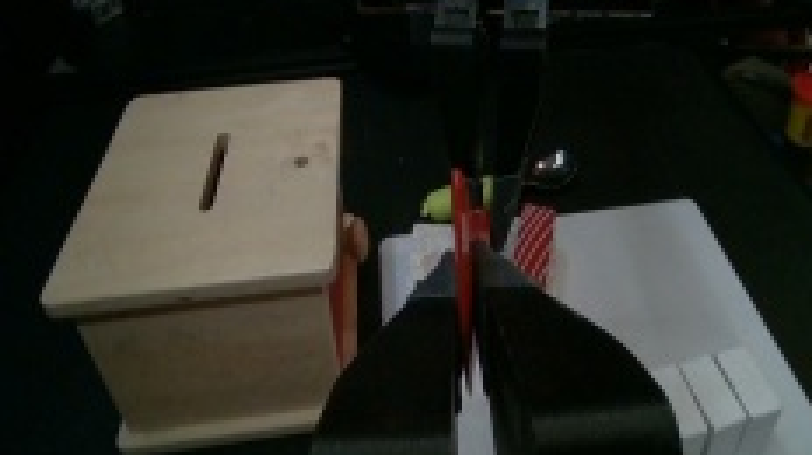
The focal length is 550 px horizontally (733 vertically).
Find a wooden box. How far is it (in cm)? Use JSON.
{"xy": [197, 264], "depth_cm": 28.1}
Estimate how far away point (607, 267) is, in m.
0.422
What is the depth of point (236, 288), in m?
0.279
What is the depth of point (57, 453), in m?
0.334
